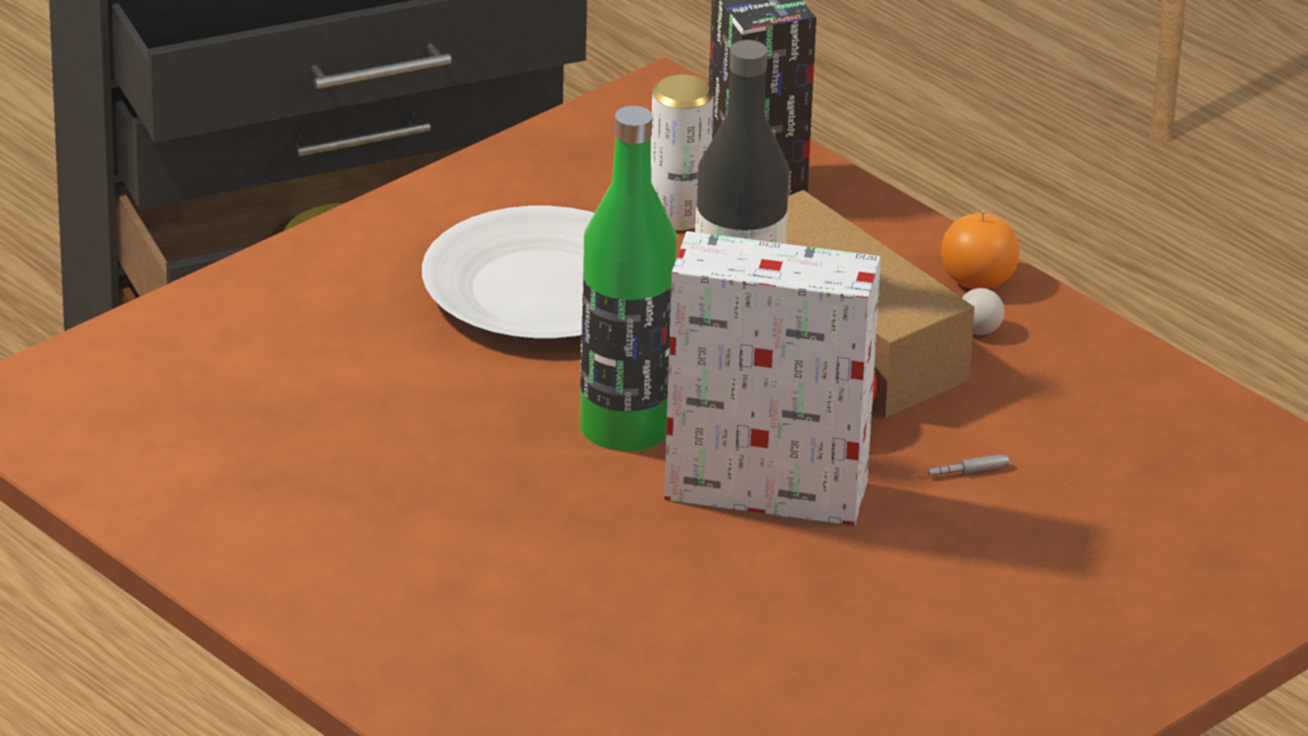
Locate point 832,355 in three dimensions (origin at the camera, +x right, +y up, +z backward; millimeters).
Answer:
(142, 10, -4096)

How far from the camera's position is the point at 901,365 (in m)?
4.29

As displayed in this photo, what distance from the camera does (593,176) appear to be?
15.142 ft

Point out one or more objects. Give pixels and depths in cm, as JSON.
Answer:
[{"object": "plate", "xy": [512, 271], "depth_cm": 447.6}, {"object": "box", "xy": [771, 377], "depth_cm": 412.0}]

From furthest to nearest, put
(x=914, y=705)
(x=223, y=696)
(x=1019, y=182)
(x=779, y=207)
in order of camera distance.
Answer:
(x=1019, y=182) → (x=223, y=696) → (x=779, y=207) → (x=914, y=705)

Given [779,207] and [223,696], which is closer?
[779,207]

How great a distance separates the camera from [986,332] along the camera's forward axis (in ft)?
14.45

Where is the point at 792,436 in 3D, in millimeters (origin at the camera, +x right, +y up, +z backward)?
(111, -55, -4147)

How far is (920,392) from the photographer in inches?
170.31

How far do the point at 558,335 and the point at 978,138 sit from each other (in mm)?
2083

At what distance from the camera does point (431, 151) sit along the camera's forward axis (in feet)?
18.43

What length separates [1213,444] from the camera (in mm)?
4294

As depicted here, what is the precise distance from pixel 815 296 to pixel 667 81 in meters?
0.48

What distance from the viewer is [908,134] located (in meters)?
6.38

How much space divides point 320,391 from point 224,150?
1226 mm

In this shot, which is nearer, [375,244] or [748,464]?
[748,464]

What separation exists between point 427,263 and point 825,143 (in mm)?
1956

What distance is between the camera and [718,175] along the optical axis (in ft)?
13.95
